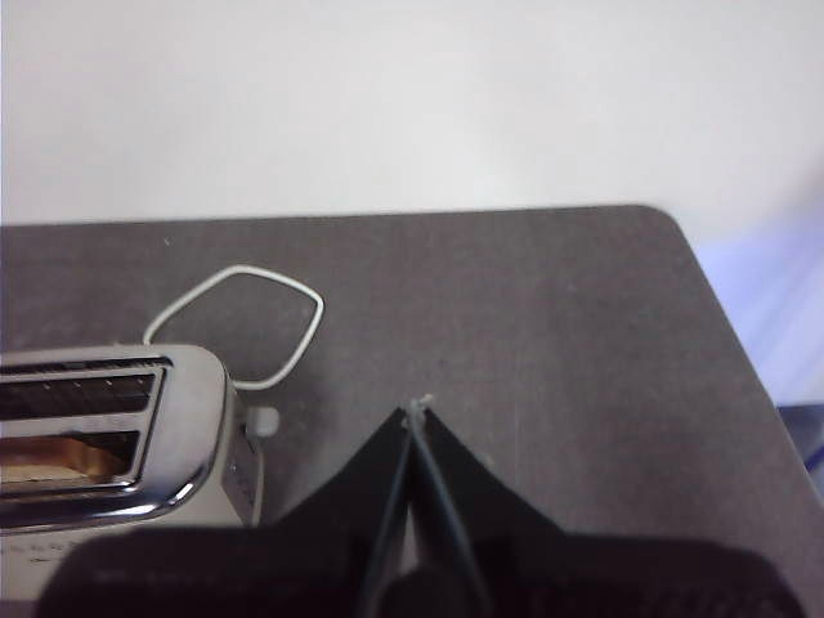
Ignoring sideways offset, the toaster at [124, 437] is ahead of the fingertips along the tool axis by 25.6 cm.
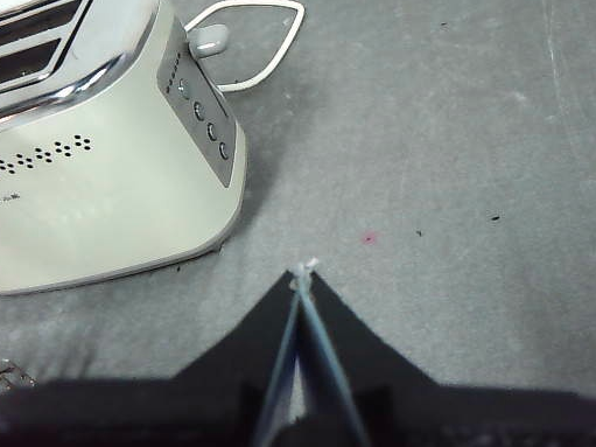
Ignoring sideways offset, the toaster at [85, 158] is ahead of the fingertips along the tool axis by 19.0 cm.
